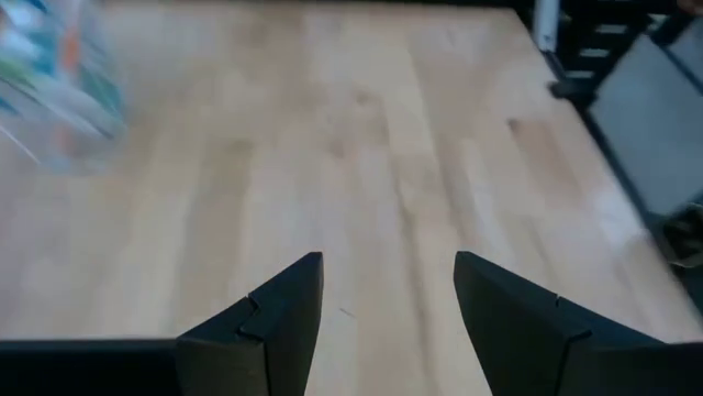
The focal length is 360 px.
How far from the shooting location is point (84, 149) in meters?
0.341

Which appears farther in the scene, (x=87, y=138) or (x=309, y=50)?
(x=309, y=50)

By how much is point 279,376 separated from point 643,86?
0.582m

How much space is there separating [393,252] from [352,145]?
125 mm

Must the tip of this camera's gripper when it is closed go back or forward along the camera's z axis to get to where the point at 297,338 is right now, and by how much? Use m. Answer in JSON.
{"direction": "back", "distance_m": 0.032}

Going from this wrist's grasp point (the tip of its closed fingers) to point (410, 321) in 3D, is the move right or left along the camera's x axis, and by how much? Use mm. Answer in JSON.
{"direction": "right", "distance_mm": 32}

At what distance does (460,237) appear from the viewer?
312mm

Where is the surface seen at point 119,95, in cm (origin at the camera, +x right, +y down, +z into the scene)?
(-24.4, -11.0, 36.5)

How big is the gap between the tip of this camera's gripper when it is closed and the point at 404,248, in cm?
19.6

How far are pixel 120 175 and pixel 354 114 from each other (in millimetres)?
237

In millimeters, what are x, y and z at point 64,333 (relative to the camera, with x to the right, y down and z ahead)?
(-204, 93, 247)

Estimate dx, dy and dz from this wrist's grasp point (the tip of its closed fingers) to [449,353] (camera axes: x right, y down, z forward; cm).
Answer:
(5.9, 9.1, 14.6)

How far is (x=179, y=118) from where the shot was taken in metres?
0.372

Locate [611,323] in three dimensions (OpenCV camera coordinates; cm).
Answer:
(4.6, 2.2, 6.3)

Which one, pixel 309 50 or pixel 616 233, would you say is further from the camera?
pixel 309 50

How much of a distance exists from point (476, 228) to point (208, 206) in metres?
0.239

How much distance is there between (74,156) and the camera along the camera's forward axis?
33.5cm

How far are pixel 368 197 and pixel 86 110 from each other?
10.22 inches

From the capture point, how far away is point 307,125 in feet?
1.239

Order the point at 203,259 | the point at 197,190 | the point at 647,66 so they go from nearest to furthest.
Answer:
the point at 203,259
the point at 197,190
the point at 647,66

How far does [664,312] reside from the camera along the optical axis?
283 mm

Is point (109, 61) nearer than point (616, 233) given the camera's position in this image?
No

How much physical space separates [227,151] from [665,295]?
0.408 meters

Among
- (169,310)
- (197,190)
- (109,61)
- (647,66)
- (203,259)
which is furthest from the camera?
(647,66)

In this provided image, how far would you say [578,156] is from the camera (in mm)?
377

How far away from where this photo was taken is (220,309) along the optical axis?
0.264 meters

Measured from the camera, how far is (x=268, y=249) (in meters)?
0.294
